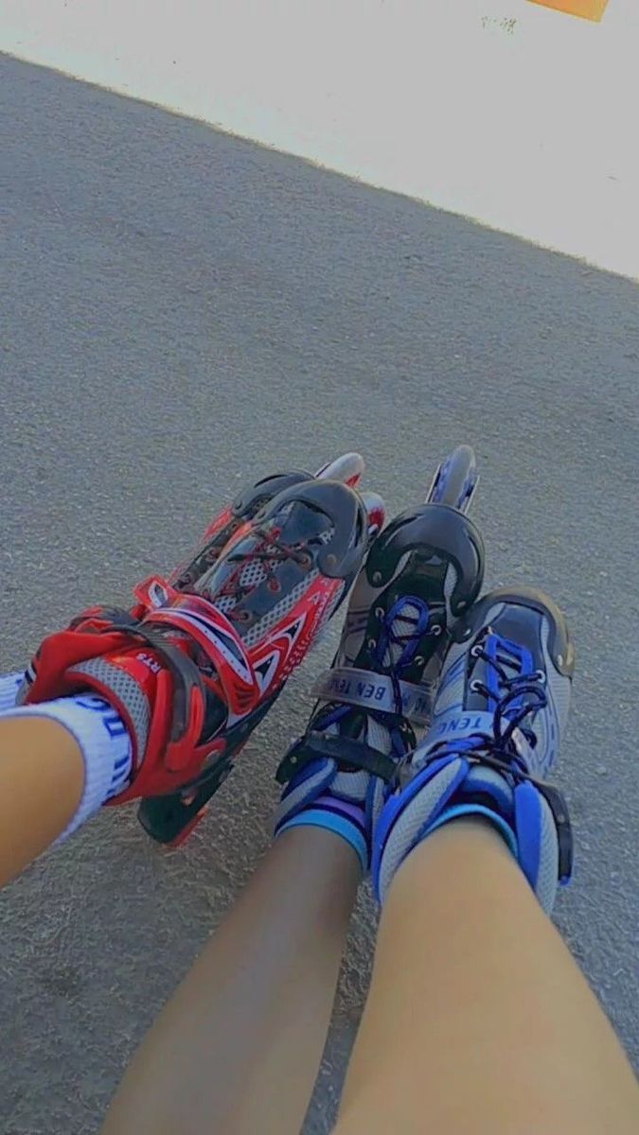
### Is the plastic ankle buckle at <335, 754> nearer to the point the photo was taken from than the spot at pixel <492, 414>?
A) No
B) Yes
B

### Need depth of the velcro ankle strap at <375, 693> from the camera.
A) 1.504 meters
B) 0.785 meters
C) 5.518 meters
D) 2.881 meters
A

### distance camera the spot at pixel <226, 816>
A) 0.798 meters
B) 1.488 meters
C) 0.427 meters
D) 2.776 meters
B

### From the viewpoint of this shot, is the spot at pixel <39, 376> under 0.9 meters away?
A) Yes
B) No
B

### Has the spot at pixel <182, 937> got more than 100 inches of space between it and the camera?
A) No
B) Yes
A

